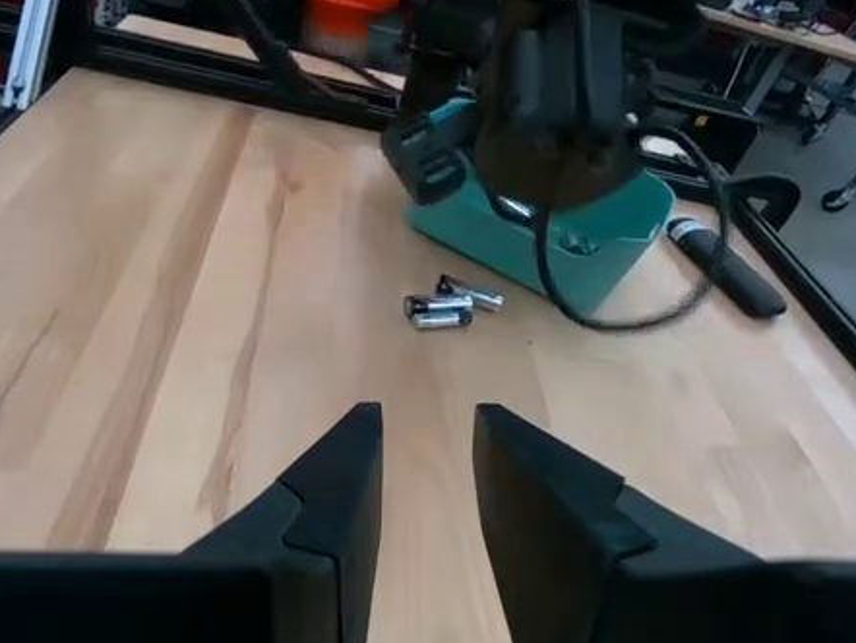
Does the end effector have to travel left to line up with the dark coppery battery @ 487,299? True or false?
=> False
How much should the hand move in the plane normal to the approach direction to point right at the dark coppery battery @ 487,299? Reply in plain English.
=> Aligning the claw with the dark coppery battery @ 487,299 in the end effector's frame takes 0.074 m to the right and 0.096 m down.
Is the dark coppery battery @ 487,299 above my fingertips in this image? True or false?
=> True.
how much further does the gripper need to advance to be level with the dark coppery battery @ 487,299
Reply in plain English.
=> To be level with the dark coppery battery @ 487,299, the gripper must still advance 0.343 m.
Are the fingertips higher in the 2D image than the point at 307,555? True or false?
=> True.
